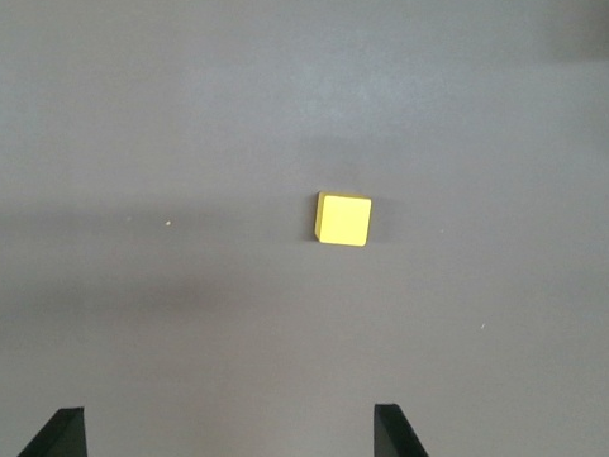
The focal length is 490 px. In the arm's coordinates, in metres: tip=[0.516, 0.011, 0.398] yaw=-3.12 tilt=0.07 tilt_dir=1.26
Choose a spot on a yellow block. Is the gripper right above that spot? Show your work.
Yellow block: at (342, 214)
Where the gripper would land: (257, 226)
Error right in the picture ≈ 0.091 m
Error up in the picture ≈ 0.018 m
Picture right, in the arm's axes = (cos(yaw), sin(yaw)) = (cos(-3.12), sin(-3.12)) = (-1.000, -0.022)
Picture up, in the arm's axes = (-sin(yaw), cos(yaw)) = (0.022, -1.000)
Move = error right × picture right + error up × picture up = 0.091 × (-1.000, -0.022) + 0.018 × (0.022, -1.000) = (-0.091, -0.020) m
Target = tip + move = (0.516, 0.011) + (-0.091, -0.020) = (0.425, -0.009) m
Distance to move = √((-0.091)² + (-0.020)²) = 0.093 m
Lined up (within 0.02 m)? 0.093 ≥ 0.02, so no
